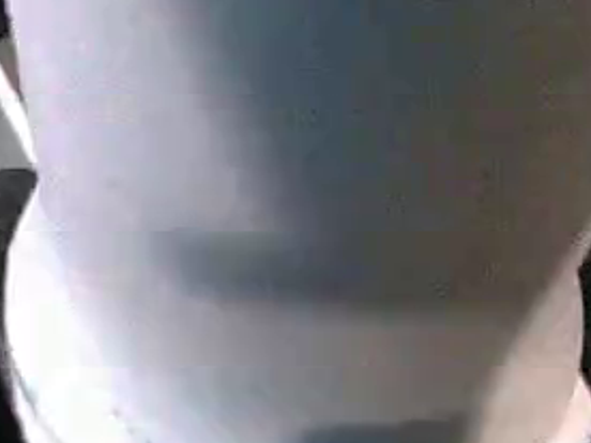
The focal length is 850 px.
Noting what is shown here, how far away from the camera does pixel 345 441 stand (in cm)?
6.7

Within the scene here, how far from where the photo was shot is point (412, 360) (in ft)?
0.204

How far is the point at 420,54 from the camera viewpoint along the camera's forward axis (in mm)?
45

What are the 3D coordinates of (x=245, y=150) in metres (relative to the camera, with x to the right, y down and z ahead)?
(-0.003, -0.004, 0.049)

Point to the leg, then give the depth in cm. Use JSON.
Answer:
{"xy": [292, 75], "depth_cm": 4.5}

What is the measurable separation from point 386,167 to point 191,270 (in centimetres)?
1.5

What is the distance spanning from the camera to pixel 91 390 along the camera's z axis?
69mm

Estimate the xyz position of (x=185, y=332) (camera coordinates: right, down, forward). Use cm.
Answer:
(-0.8, 0.8, 6.1)

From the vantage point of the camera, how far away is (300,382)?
0.062m

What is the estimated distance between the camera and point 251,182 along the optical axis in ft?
0.165

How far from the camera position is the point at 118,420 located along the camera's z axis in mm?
70

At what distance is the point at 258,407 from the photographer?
6.4 cm
